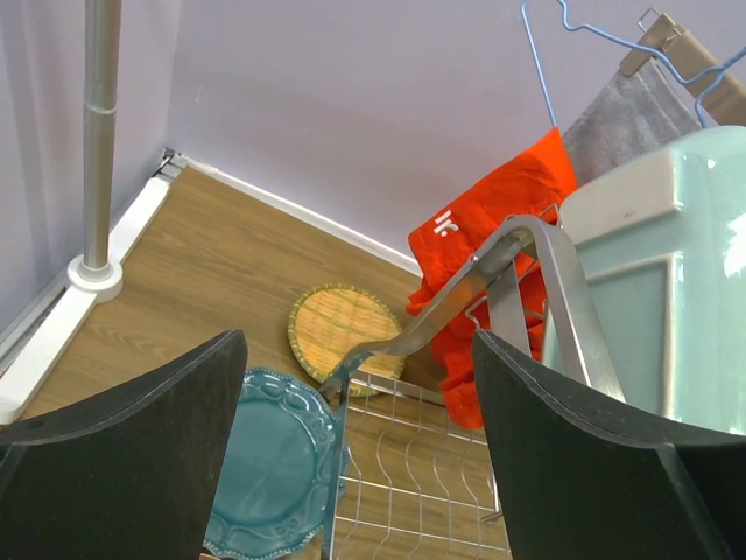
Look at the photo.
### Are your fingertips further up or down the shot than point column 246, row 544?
Up

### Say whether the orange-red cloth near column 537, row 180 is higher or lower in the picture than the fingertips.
Higher

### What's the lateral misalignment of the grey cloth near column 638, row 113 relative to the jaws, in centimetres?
Right by 26.4 cm

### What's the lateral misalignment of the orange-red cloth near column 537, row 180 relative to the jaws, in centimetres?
Right by 17.8 cm

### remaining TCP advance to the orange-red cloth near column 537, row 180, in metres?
0.313 m

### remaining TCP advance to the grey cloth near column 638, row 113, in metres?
0.332 m

